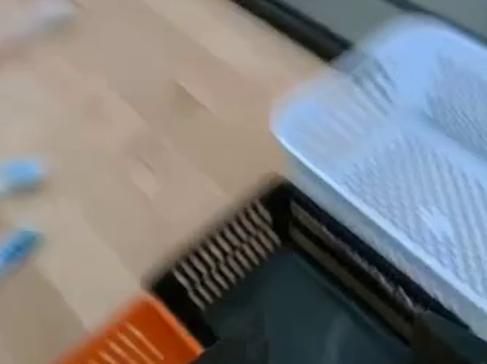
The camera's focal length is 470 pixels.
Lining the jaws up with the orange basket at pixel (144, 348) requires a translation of 10.0 centimeters to the left and 9.6 centimeters down.
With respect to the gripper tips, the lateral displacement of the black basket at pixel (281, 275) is 2.0 centimeters to the left.
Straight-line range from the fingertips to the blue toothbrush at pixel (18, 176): 37.2 centimeters.
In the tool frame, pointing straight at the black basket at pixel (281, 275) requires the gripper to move down.
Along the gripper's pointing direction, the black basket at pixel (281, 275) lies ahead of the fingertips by 20.4 centimeters.
